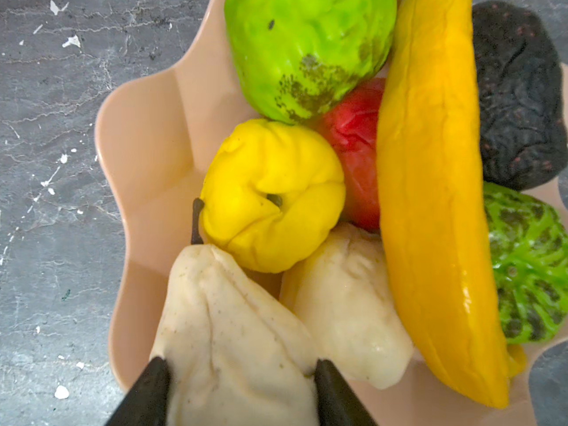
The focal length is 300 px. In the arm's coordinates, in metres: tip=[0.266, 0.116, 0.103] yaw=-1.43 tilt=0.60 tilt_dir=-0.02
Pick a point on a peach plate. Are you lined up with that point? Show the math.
Peach plate: pixel (150, 130)
Spot straight below the gripper: (249, 372)
Gap right in the image ≈ -0.042 m
Gap up in the image ≈ 0.086 m
Image right, in the arm's axes = (cos(yaw), sin(yaw)) = (cos(-1.43), sin(-1.43)) = (0.140, -0.990)
Image up, in the arm's axes = (-sin(yaw), cos(yaw)) = (0.990, 0.140)
Move = gap right × image right + gap up × image up = -0.042 × (0.140, -0.990) + 0.086 × (0.990, 0.140) = (0.079, 0.054) m
Target = tip + move = (0.266, 0.116) + (0.079, 0.054) = (0.345, 0.170) m
Length of the move = √(0.079² + 0.054²) = 0.096 m
Lined up (within 0.02 m)? 0.096 ≥ 0.02, so no
